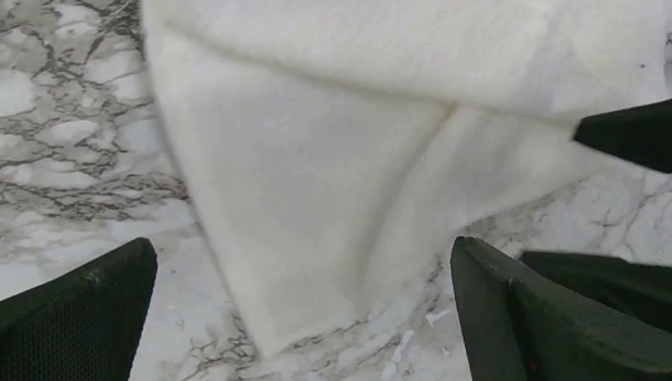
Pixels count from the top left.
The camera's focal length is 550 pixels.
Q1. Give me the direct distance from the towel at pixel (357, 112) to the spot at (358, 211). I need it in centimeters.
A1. 5.7 cm.

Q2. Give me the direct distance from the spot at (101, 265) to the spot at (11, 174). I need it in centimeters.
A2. 16.3 cm.

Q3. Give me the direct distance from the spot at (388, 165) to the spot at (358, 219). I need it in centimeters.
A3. 3.6 cm.

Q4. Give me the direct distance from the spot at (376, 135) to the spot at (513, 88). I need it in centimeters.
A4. 9.4 cm.

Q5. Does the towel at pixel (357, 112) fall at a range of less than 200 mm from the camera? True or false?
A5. False.

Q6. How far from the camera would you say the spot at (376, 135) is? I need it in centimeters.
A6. 31.5 cm.

